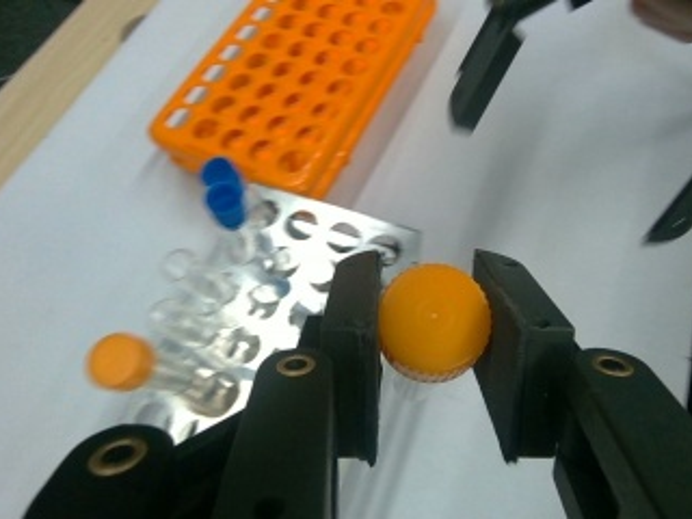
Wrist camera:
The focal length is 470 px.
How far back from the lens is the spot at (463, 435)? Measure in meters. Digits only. 0.272
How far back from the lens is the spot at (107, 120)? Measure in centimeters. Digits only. 39.8
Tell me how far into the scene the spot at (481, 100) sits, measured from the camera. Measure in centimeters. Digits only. 18.4
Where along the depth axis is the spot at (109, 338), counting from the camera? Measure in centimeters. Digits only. 18.0
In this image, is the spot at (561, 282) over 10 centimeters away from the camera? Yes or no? Yes.
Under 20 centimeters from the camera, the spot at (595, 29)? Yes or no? No.
